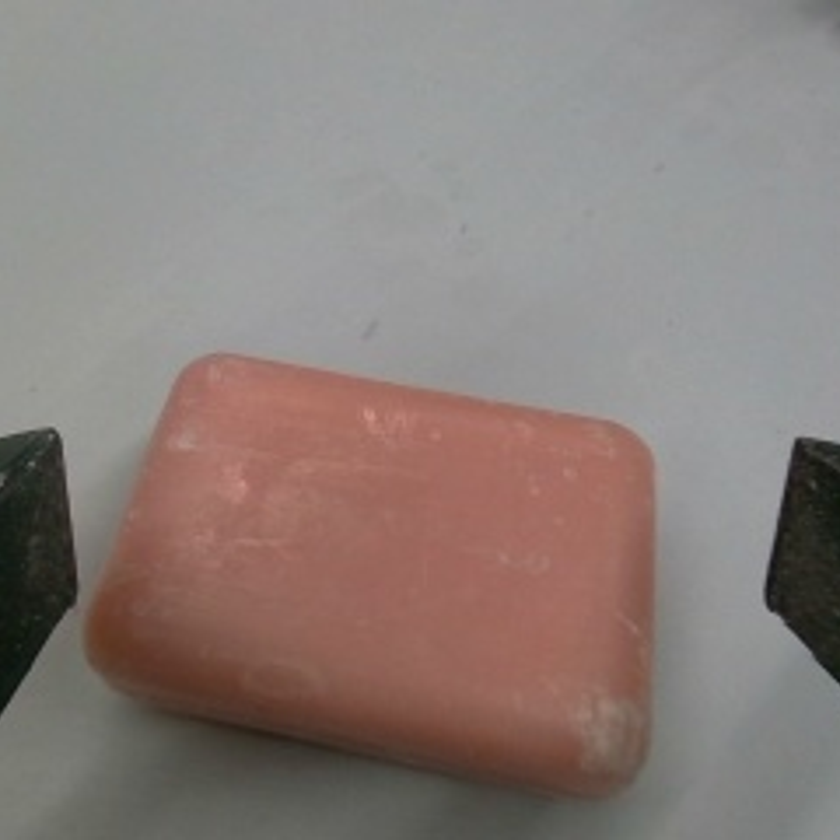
I'm curious how wide the pink soap bar is.
74mm.
Give the depth of the pink soap bar relative to the camera.
105mm.
